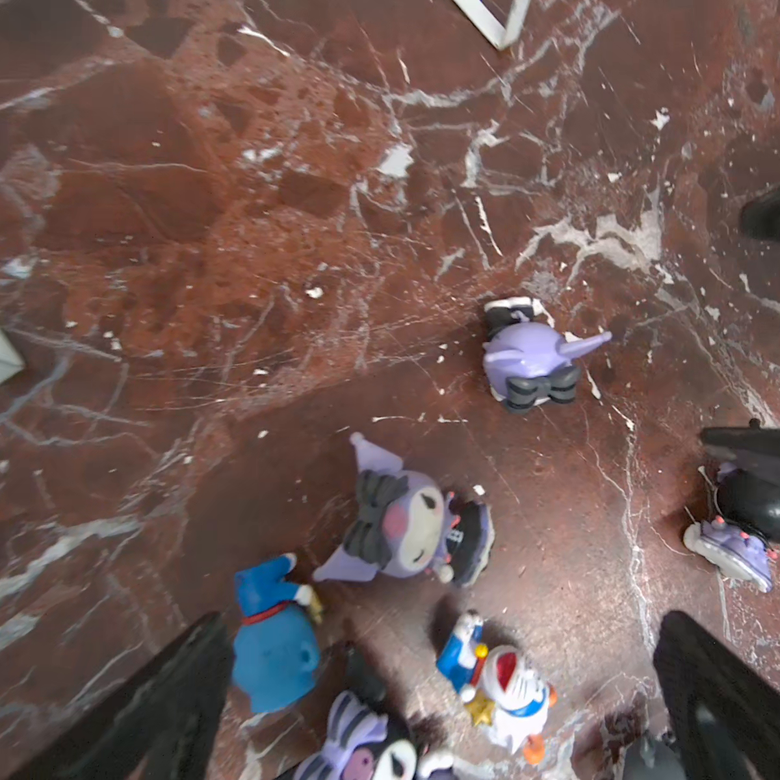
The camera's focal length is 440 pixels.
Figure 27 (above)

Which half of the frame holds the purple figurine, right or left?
right
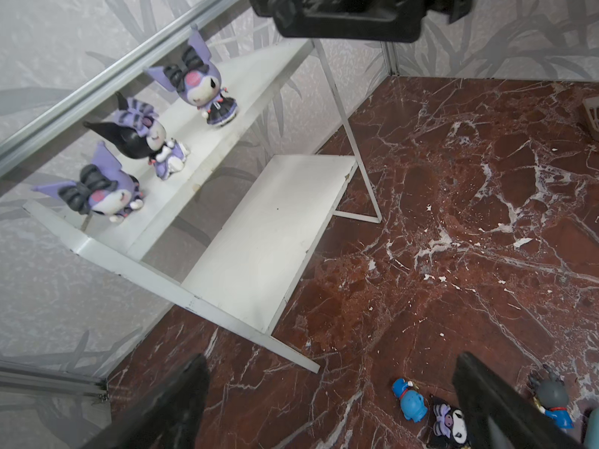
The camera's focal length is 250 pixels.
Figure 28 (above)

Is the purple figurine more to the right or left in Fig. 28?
left
